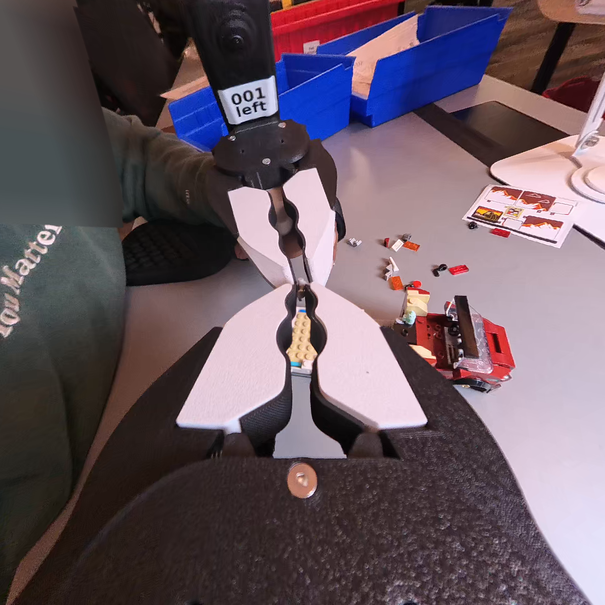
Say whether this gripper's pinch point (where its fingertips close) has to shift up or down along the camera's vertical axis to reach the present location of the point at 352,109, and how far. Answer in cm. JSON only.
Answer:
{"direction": "up", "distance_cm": 37.1}

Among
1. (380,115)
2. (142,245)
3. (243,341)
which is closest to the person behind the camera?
(243,341)

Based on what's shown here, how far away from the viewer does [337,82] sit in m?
0.435

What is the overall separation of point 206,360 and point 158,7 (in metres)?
2.784

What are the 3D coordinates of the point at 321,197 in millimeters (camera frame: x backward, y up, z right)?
(-167, 69, 13)

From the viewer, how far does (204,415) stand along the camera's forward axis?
6.5 cm

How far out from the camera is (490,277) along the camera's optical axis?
0.259 metres

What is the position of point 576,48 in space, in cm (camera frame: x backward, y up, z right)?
(-226.1, 225.8, 244.0)

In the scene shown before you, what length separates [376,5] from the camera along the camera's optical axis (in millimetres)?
573

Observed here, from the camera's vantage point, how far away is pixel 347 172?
0.420m

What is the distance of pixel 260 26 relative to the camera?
5.44 inches

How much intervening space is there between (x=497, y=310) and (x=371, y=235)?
158mm

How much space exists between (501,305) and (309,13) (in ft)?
3.223

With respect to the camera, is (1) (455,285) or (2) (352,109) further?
(2) (352,109)

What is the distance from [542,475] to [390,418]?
0.620 feet

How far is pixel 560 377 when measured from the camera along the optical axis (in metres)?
0.197

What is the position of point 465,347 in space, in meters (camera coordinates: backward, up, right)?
(-0.163, -0.029, 0.105)

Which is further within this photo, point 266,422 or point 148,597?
point 266,422

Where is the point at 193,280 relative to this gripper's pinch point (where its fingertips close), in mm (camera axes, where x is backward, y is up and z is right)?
(-189, 21, -143)

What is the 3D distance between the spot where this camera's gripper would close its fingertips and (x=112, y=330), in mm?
245

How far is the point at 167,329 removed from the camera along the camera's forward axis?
0.964 feet

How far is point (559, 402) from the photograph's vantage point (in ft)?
0.617

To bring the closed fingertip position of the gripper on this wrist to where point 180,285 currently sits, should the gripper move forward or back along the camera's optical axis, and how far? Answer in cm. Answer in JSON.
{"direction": "forward", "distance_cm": 18.8}

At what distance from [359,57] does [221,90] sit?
0.583 m

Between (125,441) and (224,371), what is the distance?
0.090 ft

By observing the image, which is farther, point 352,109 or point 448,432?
point 352,109

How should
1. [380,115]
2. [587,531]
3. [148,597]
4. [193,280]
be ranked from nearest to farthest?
[148,597] < [587,531] < [193,280] < [380,115]
